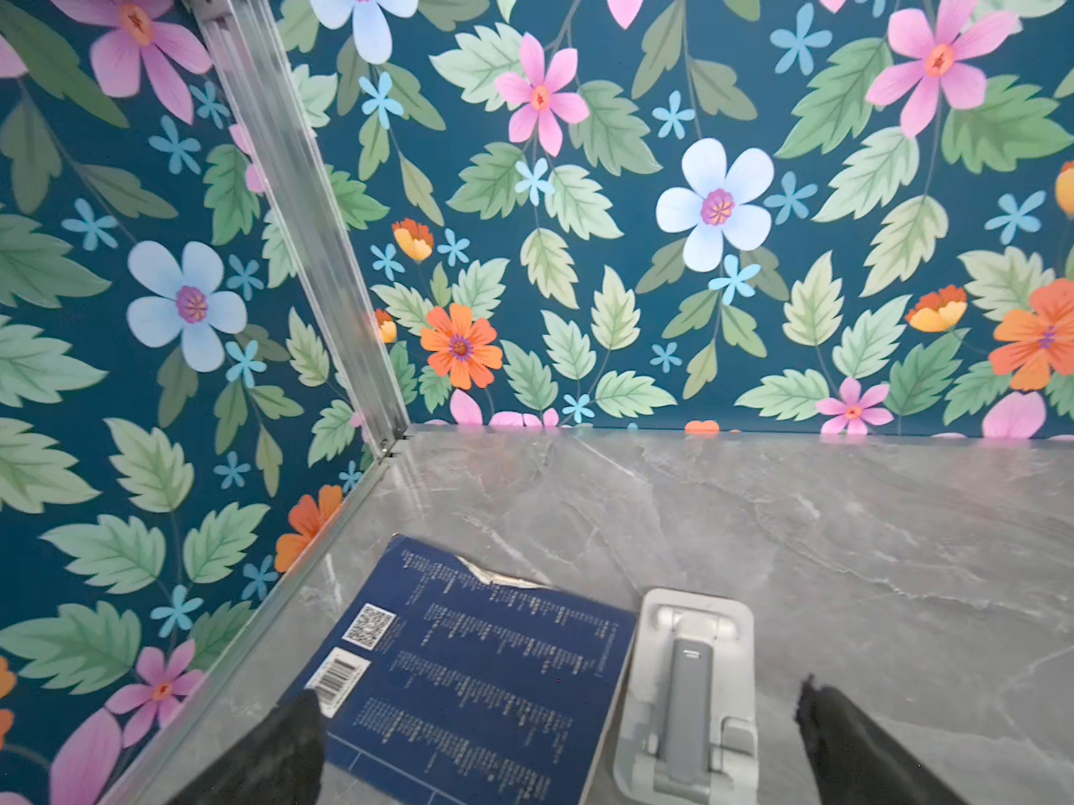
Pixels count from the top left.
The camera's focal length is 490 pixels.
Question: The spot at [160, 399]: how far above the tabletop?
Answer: 13.0 cm.

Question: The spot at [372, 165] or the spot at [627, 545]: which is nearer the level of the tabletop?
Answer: The spot at [627, 545].

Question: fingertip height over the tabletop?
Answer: 17.4 cm.

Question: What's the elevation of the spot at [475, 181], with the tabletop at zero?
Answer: 21.1 cm.

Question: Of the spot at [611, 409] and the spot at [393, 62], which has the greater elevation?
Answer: The spot at [393, 62].

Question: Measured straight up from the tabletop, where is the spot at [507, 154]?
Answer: 22.6 cm.

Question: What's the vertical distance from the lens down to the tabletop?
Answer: 26.9 cm.

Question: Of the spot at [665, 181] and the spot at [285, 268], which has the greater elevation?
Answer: The spot at [665, 181].

